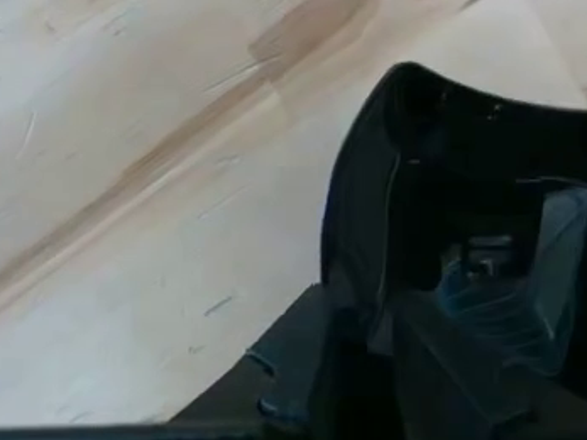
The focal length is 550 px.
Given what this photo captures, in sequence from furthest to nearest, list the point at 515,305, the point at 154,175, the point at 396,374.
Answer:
the point at 154,175 > the point at 515,305 > the point at 396,374

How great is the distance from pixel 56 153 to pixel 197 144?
3.6cm

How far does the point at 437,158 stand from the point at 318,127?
3.4 cm

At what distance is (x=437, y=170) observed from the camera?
11.8 centimetres

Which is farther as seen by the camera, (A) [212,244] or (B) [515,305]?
(A) [212,244]

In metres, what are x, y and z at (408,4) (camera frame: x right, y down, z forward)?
(0.028, -0.052, 0.131)

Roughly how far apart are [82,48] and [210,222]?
5.3cm

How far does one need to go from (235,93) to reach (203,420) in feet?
0.316

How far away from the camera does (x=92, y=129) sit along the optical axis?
0.463ft

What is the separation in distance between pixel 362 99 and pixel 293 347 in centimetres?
7.8

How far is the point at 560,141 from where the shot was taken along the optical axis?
11.9 centimetres

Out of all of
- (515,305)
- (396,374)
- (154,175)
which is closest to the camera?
(396,374)

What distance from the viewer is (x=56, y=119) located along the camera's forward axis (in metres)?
0.141

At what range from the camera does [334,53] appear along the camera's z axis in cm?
13.5

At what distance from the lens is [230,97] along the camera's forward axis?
138 mm

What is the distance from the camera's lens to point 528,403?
63 millimetres

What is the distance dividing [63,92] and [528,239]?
0.117 m

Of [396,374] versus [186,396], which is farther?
[186,396]

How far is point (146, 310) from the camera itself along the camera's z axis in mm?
151

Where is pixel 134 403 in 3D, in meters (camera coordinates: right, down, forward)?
(-0.045, 0.052, 0.157)

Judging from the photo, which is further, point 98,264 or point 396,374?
point 98,264

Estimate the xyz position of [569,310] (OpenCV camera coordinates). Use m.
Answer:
(0.061, 0.020, 0.119)

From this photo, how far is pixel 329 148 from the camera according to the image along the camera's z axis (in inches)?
5.49
